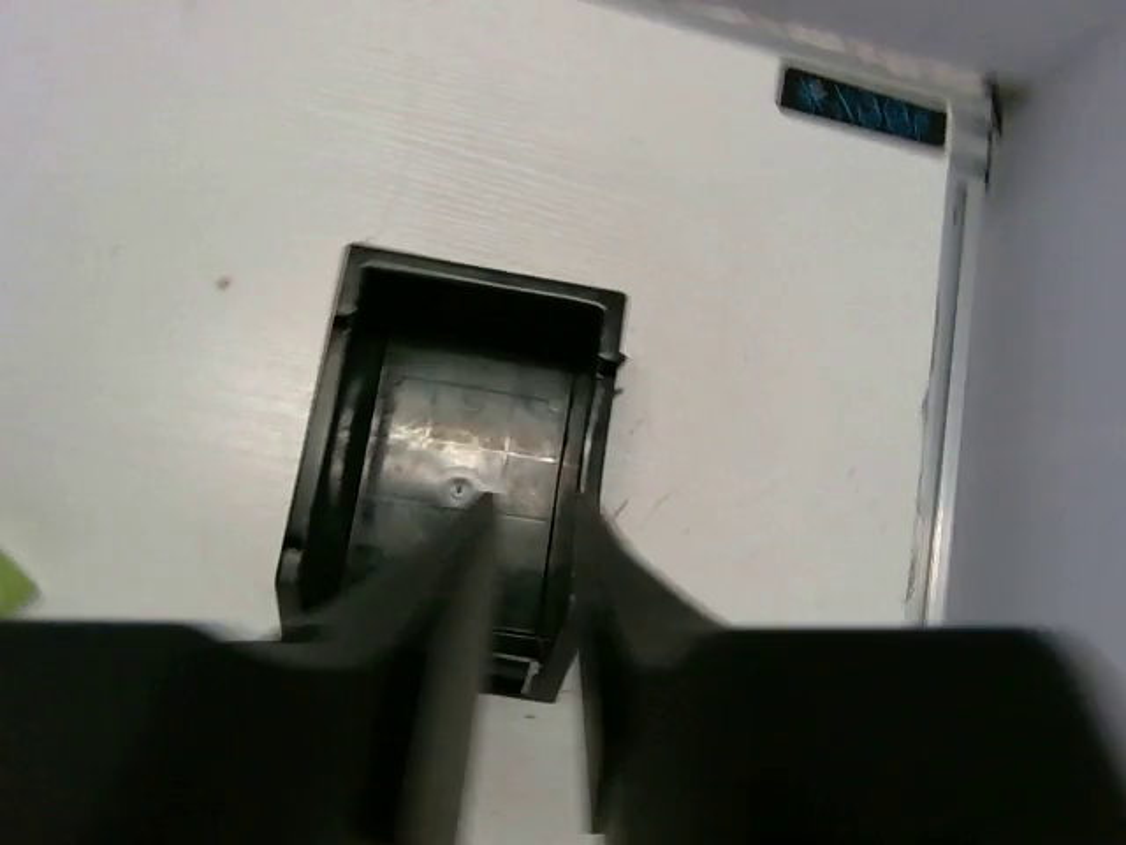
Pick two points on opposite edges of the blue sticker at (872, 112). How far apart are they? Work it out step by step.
Actual span ~ 11.1 cm
Endpoints: (780, 86), (945, 133)
Apparent span = sqrt((945 - 780)**2 + (133 - 86)**2) = 172 px
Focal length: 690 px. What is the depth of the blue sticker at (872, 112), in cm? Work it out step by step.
Distance from the camera = focal length * actual span / apparent span = 690 * 11.1 / 172 = 44.5 cm
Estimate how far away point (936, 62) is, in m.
0.436
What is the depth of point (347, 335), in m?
0.272
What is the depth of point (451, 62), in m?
0.392
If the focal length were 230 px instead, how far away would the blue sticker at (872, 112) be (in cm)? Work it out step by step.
Distance from the camera = focal length * actual span / apparent span = 230 * 11.1 / 172 = 14.8 cm
